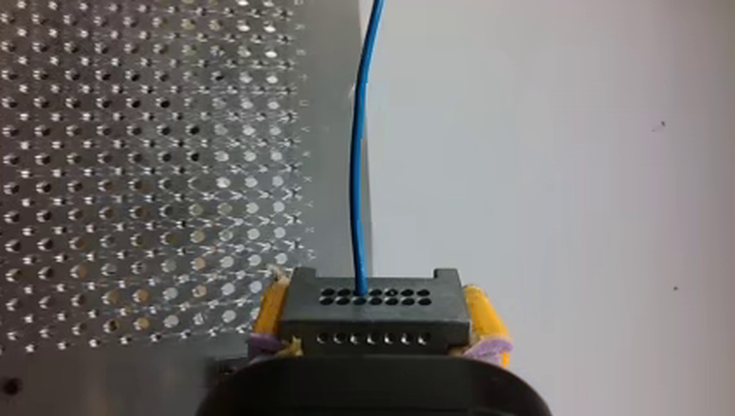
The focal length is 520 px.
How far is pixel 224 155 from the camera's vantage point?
0.39 metres

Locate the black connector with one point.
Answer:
(373, 312)

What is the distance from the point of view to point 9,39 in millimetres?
365

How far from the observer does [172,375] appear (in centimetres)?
37.7

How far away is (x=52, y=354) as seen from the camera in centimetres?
36.1

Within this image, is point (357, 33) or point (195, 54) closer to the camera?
point (195, 54)

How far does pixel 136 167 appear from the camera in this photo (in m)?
0.38

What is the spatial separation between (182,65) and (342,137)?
13.0 centimetres

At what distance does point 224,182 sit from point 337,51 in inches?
5.42

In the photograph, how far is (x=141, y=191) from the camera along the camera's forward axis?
38.0cm

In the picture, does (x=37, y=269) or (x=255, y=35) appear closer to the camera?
(x=37, y=269)

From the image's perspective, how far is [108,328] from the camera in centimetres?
37.1

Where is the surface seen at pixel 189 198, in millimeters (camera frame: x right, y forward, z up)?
(-133, 387, 18)

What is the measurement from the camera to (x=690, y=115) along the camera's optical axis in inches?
28.52

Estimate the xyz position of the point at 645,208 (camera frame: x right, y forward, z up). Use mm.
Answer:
(354, 673, 18)

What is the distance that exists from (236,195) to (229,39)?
120 millimetres

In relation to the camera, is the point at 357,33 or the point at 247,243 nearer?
the point at 247,243

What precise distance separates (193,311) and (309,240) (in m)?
0.10
